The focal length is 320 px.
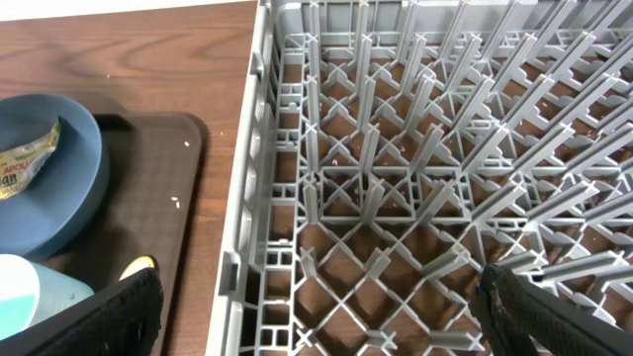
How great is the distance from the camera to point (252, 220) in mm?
268

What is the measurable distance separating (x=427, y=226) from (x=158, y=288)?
26.6 cm

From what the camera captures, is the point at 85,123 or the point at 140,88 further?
the point at 140,88

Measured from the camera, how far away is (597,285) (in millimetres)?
285

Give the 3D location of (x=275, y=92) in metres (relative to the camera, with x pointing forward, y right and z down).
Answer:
(0.367, -0.043, -0.096)

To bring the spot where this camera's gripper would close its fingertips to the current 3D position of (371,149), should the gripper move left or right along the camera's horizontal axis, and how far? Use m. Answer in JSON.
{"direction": "right", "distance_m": 0.053}

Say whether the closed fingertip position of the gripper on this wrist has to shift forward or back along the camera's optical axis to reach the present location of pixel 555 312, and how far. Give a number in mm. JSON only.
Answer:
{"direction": "back", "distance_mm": 29}

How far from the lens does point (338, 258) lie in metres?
0.306

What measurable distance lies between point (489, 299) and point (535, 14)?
1.495 ft

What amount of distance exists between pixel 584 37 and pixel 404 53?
0.177 meters

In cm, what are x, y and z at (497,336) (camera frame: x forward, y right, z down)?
(8.1, 4.7, 4.1)

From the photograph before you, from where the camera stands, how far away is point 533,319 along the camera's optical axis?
0.226 ft

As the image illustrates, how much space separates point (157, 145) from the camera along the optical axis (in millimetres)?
375

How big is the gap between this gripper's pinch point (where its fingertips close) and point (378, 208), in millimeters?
204

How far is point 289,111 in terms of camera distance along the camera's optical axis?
0.376 m

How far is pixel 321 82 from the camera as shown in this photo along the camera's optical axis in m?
0.395

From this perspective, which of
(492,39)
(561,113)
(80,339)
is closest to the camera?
(80,339)

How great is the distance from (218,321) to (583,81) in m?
0.477

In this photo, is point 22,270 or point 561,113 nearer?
point 22,270

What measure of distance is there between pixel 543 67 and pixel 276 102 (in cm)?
33.5

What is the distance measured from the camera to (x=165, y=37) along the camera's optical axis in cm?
45.8

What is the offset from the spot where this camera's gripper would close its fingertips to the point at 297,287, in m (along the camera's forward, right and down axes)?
(0.194, -0.014, 0.065)

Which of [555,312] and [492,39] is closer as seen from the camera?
[555,312]

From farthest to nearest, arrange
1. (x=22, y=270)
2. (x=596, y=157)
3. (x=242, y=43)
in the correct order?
(x=242, y=43) → (x=596, y=157) → (x=22, y=270)

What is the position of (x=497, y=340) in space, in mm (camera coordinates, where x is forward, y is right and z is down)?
(82, 47, 42)

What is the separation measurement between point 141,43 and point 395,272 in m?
0.453

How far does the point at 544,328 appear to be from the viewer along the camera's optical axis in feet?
0.215
